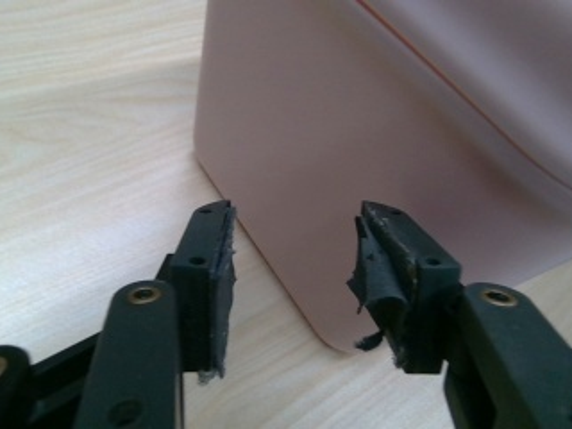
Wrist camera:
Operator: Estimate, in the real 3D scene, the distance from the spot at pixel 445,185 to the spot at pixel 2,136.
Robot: ~20.8cm
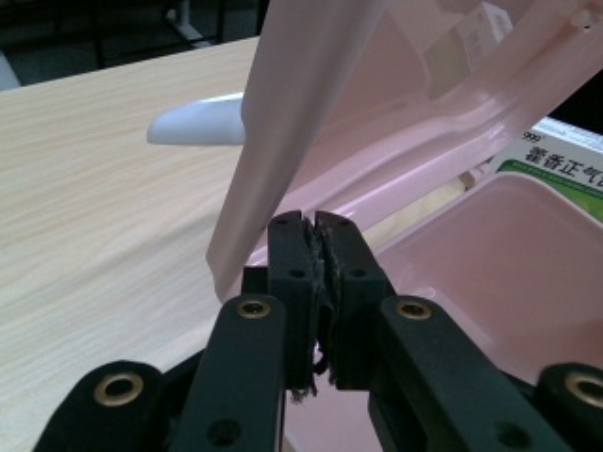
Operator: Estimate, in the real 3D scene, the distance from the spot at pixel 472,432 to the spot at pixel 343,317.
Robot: ~3.5cm
